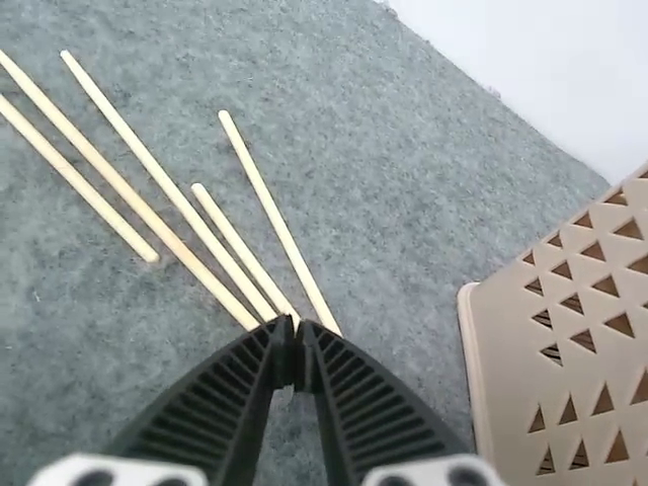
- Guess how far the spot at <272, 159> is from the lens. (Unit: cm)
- Maybe 25 cm.
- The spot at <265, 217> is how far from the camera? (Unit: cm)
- Close to 23 cm.
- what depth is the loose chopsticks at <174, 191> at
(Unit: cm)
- About 21 cm from the camera.
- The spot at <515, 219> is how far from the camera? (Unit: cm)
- Looks like 32 cm.
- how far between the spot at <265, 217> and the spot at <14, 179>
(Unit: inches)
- It's about 4 in.
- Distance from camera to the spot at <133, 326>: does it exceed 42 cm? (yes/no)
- no
